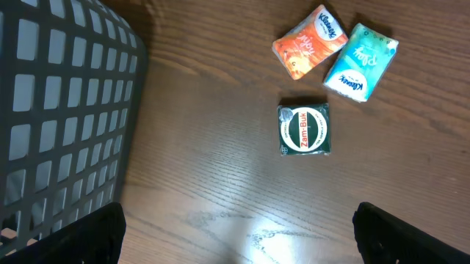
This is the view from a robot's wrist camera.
Which side, right or left, should the arm veer to avoid clipping the orange Kleenex tissue pack?
left

Is there more horizontal room between the packet near <358, 70> and the left edge of the photo than between it and the right edge?
yes

Suppose the arm on whichever side of the frame is closer handles the orange Kleenex tissue pack. Is that the left-side arm?
no

If the camera were level and pointing due north, would the packet near <358, 70> be toward the west or east?
east

